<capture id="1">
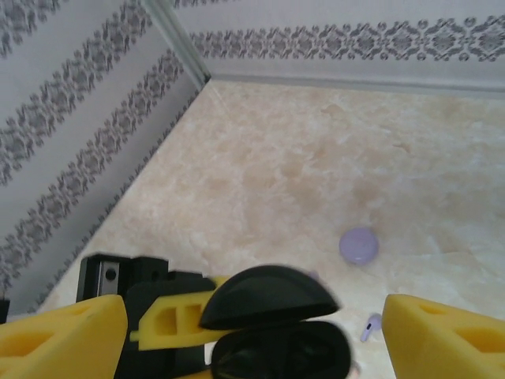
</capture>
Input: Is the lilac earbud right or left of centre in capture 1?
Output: right
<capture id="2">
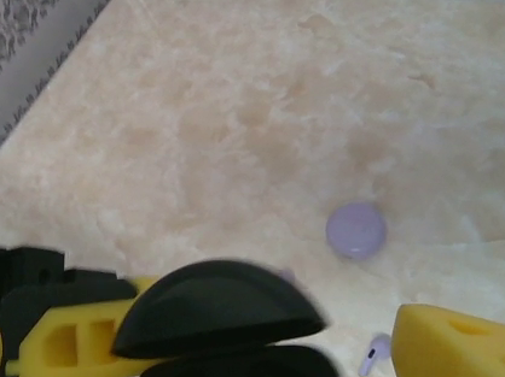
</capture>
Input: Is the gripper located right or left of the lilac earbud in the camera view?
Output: left
